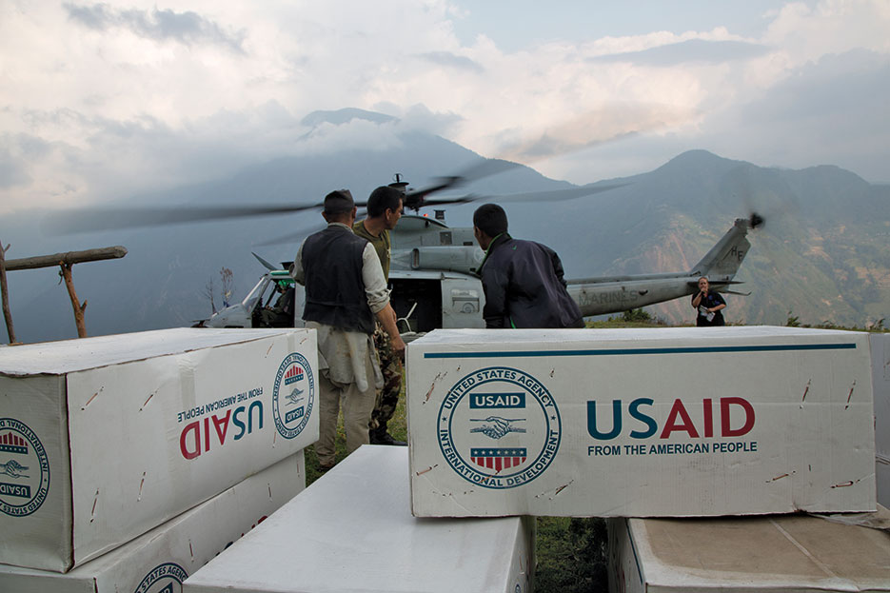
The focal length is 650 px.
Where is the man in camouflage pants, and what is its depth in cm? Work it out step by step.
Pixel: (388, 361)
Endpoints: (381, 187), (386, 443)
Size in pixels = √((386 - 381)² + (443 - 187)²) = 256 px
Actual size ≈ 175.8 cm
Depth = focal length × actual size / size in pixels = 650 × 175.8 / 256 = 446.4 cm
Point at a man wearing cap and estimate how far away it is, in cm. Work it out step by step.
Pixel: (345, 323)
Endpoints: (339, 191), (350, 452)
Size in pixels = √((350 - 339)² + (452 - 191)²) = 261 px
Actual size ≈ 157.6 cm
Depth = focal length × actual size / size in pixels = 650 × 157.6 / 261 = 392.5 cm
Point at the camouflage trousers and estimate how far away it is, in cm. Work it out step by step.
Pixel: (388, 381)
Endpoints: (379, 323), (385, 429)
Size in pixels = √((385 - 379)² + (429 - 323)²) = 106 px
Actual size ≈ 73.7 cm
Depth = focal length × actual size / size in pixels = 650 × 73.7 / 106 = 451.9 cm
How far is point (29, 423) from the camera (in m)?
1.93
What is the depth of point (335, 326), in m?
3.90
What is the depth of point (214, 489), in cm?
237.7
